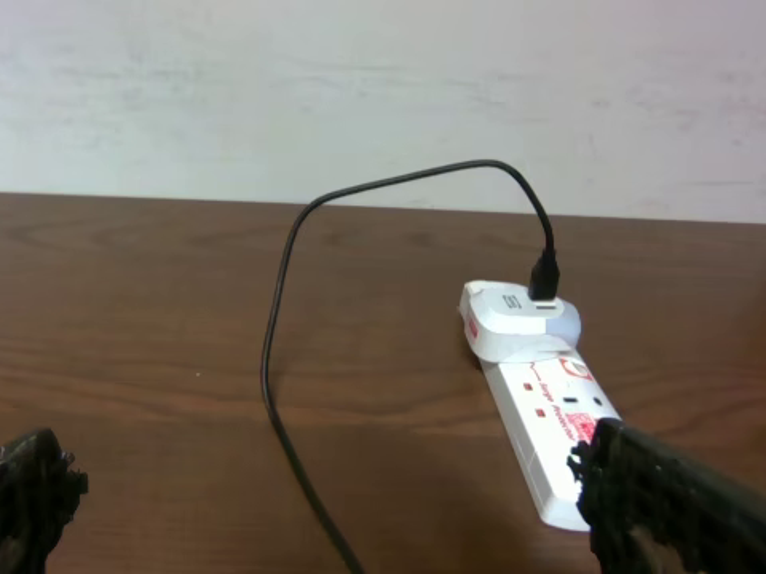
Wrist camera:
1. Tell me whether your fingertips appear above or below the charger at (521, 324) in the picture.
below
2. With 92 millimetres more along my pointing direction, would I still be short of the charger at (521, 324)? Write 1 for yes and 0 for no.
1
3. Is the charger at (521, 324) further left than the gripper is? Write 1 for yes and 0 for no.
0
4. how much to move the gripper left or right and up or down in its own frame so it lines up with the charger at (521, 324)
right: 129 millimetres, then down: 87 millimetres
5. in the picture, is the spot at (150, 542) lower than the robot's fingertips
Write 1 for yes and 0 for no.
1
